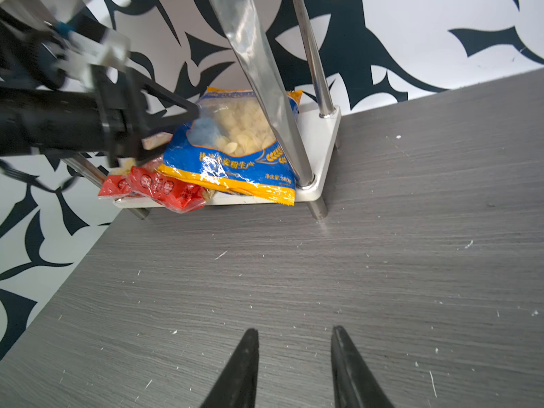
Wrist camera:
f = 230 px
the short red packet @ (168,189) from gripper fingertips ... 336mm.
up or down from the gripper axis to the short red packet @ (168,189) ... Down.
